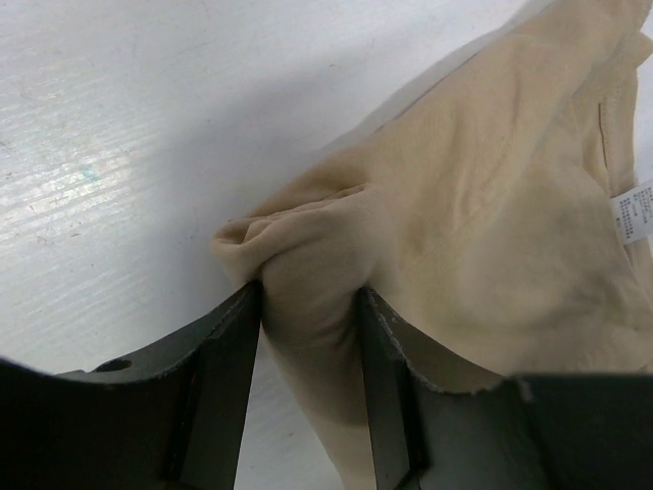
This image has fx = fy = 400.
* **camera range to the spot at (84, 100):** 5.5 in
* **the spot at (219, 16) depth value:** 5.9 in
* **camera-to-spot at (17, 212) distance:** 5.4 in
